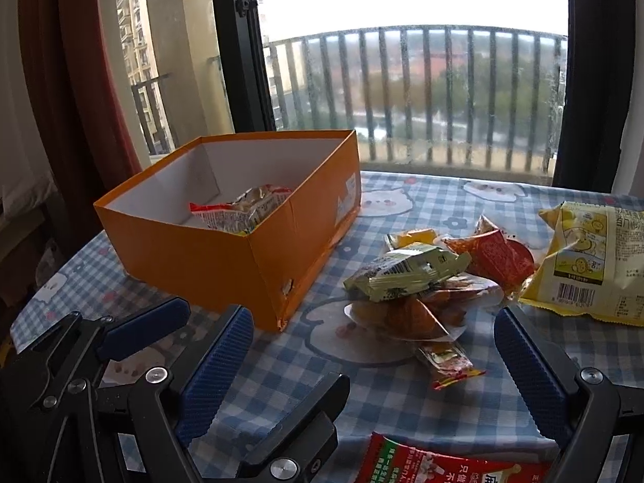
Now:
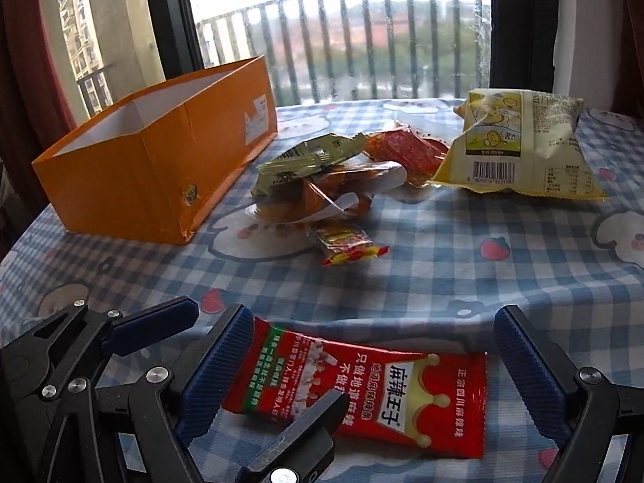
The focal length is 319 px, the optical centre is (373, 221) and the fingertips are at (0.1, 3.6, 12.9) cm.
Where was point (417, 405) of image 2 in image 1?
out of view
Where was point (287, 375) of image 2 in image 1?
[402, 481]
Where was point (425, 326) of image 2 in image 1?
[514, 443]
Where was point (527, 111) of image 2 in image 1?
[612, 236]
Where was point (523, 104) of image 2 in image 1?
[608, 227]
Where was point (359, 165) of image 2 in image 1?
[461, 281]
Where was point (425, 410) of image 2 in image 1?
out of view
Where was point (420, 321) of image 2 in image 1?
[511, 440]
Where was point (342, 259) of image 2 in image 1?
[450, 383]
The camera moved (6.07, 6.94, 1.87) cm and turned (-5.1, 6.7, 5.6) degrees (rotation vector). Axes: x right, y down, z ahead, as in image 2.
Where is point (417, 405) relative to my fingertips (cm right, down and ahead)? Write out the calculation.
Match in image 1: out of view, so can't triangulate
Depth ≈ 13.7 cm
Right of the camera ≈ 2.2 cm
Down from the camera ≈ 9.1 cm
From the fingertips = (right, down, depth) - fingertips = (2.2, 9.1, 13.7) - (0.1, 3.6, 12.9) = (2.1, 5.5, 0.8) cm
Between the fingers? no
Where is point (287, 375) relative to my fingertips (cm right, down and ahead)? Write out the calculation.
Match in image 1: (402, 481)
Lens distortion: too large to triangulate
Depth ≈ 15.1 cm
Right of the camera ≈ -4.6 cm
Down from the camera ≈ 8.2 cm
From the fingertips = (right, down, depth) - fingertips = (-4.6, 8.2, 15.1) - (0.1, 3.6, 12.9) = (-4.7, 4.6, 2.2) cm
Between the fingers? no
